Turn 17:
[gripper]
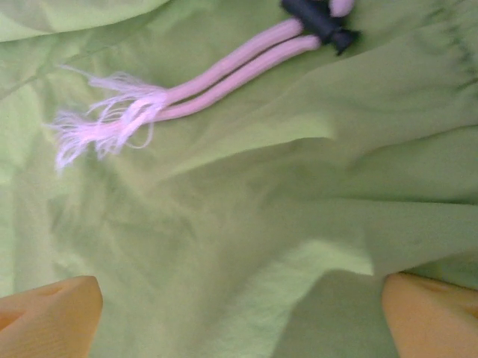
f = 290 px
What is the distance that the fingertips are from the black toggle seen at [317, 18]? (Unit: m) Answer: 0.090 m
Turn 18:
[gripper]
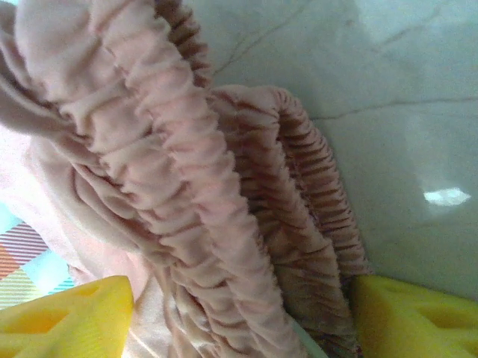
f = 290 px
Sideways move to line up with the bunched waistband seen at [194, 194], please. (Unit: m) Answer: left 0.011 m
